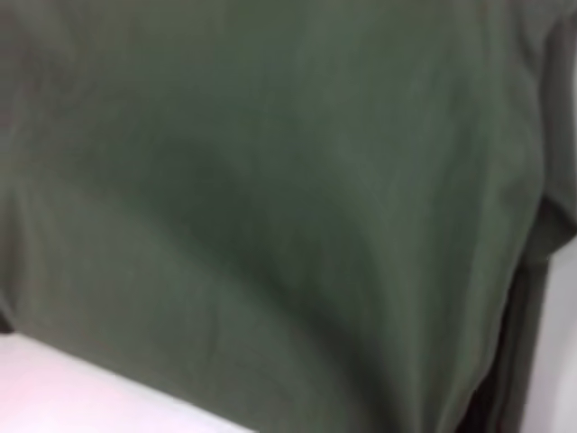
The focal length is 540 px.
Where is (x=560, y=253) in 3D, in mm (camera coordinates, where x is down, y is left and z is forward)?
(12, -90, 186)

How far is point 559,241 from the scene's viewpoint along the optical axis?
18.6 cm

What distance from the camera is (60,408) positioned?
0.902 ft

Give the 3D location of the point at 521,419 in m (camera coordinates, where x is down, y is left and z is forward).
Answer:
(0.066, -0.075, 0.182)

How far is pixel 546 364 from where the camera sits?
182 mm

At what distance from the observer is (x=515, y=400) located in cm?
18.4

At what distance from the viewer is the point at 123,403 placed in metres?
0.257

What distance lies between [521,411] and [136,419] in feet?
0.541

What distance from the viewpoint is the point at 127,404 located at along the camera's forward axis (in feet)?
0.840

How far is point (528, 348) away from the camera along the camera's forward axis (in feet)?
0.607

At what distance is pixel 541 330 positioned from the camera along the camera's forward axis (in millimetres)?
184

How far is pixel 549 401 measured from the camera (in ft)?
0.588

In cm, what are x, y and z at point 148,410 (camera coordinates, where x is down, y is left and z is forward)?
(8.7, 6.6, 24.9)
